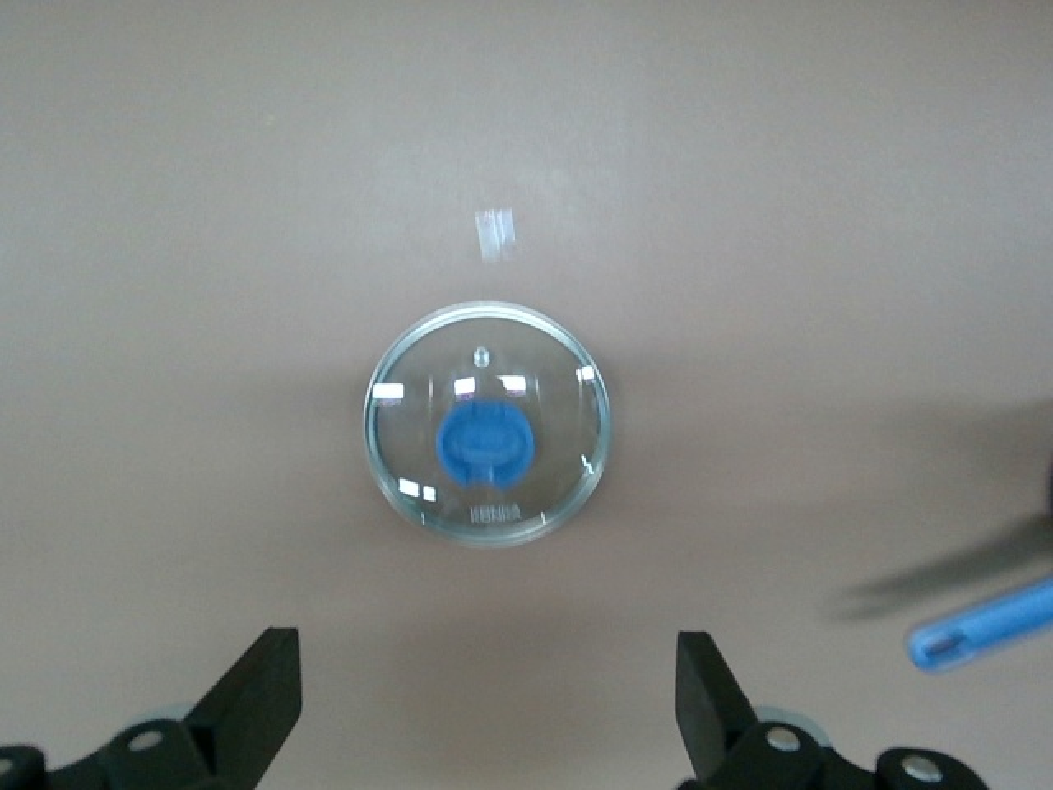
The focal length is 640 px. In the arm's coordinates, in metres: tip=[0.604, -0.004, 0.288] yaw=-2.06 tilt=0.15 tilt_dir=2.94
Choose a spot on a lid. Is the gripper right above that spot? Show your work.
Lid: at (487, 410)
Spot straight below the gripper: (498, 413)
Gap right in the picture ≈ -0.007 m
Gap up in the picture ≈ 0.002 m
Picture right, in the arm's axes = (cos(yaw), sin(yaw)) = (cos(-2.06), sin(-2.06)) = (-0.470, -0.883)
Picture up, in the arm's axes = (-sin(yaw), cos(yaw)) = (0.883, -0.470)
Move = gap right × picture right + gap up × picture up = -0.007 × (-0.470, -0.883) + 0.002 × (0.883, -0.470) = (0.005, 0.005) m
Target = tip + move = (0.604, -0.004) + (0.005, 0.005) = (0.609, 0.001) m
Length of the move = √(0.005² + 0.005²) = 0.007 m
Lined up (within 0.02 m)? 0.007 < 0.02, so yes
